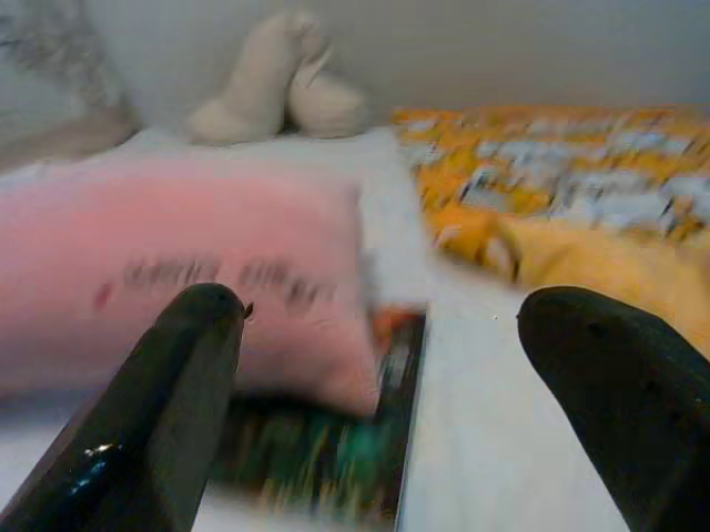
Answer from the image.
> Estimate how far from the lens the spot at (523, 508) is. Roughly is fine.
About 257 millimeters.
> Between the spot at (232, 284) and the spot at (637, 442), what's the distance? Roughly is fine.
Looks like 240 millimeters.
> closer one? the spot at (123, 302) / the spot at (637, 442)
The spot at (637, 442) is closer to the camera.
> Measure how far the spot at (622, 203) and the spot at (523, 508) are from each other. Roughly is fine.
They're about 505 millimeters apart.
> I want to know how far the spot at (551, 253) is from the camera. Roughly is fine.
Maybe 425 millimeters.
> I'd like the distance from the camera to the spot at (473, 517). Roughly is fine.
It's 254 millimeters away.
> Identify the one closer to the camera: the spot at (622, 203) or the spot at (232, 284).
The spot at (232, 284) sits closer.
